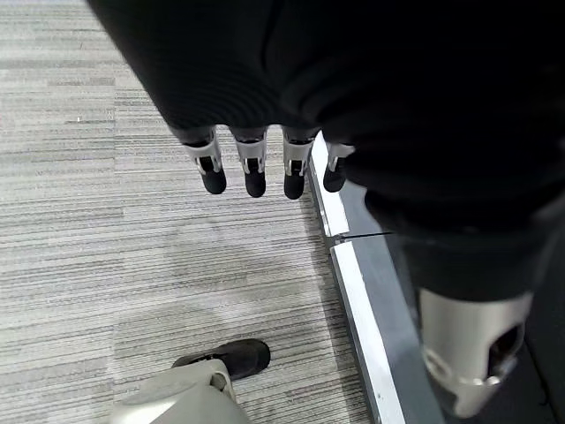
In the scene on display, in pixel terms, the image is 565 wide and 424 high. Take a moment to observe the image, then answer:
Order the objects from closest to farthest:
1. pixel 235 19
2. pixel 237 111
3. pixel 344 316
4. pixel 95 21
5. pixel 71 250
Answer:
pixel 235 19
pixel 237 111
pixel 344 316
pixel 71 250
pixel 95 21

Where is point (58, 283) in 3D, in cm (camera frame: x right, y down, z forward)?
(-44.1, 10.4, 52.6)

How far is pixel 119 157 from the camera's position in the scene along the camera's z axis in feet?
2.096

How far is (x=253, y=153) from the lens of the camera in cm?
14.6

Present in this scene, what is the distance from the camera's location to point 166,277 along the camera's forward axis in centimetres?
56.7

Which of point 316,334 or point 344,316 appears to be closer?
point 344,316

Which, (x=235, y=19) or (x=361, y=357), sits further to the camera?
(x=361, y=357)

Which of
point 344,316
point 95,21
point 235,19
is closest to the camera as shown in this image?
point 235,19

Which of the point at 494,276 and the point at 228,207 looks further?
the point at 228,207

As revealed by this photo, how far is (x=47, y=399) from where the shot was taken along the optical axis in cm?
46.7

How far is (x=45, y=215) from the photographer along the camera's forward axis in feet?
1.846

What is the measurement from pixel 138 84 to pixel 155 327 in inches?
24.35

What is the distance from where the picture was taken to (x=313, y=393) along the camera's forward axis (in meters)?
0.550

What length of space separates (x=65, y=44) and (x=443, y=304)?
41.42 inches

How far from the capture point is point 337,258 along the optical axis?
1.631 ft

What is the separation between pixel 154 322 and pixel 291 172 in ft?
1.657

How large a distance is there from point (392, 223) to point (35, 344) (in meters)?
0.671

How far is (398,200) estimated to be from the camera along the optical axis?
0.191 ft

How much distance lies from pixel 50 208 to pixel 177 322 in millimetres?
359

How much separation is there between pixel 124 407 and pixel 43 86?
0.823 metres

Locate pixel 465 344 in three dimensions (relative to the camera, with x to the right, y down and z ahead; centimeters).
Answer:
(4.6, 3.0, 7.1)

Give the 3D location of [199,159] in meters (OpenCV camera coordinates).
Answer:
(-0.046, -0.036, 0.143)

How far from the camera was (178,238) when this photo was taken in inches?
23.62
